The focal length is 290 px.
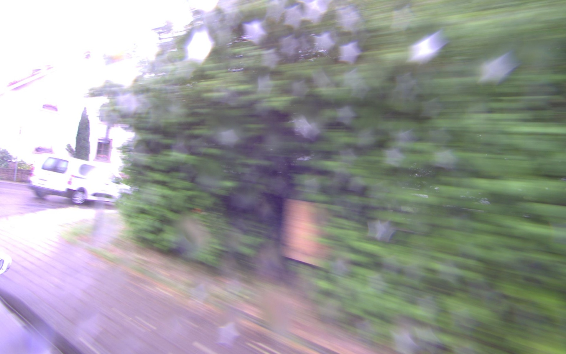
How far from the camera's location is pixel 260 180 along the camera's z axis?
3796 mm

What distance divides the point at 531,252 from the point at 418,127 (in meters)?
1.30

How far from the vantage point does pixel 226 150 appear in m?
3.90

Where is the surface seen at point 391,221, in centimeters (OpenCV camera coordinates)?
(100, 33, 272)

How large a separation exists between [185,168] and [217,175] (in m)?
0.49

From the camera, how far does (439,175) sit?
2.59m

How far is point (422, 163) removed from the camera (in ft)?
7.50

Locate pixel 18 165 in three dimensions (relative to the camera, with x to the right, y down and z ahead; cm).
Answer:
(-1625, -117, 1780)

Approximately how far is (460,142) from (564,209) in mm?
825

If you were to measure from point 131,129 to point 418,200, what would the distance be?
156 inches

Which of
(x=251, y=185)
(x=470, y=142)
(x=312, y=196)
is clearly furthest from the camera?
(x=251, y=185)

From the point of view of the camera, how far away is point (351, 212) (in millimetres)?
3057

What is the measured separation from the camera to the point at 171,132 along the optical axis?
370 cm

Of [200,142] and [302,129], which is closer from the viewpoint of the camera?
[302,129]

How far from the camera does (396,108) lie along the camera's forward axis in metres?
2.62

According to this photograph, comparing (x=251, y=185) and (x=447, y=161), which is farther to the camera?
(x=251, y=185)

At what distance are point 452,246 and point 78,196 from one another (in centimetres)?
1355

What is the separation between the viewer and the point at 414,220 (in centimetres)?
253

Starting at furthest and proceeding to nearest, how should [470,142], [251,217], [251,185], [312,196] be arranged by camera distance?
[251,217], [251,185], [312,196], [470,142]

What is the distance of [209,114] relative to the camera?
3637mm

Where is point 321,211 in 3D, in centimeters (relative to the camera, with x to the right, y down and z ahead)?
(41, 28, 316)

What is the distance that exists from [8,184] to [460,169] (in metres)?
19.9

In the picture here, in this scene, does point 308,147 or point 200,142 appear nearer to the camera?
point 308,147
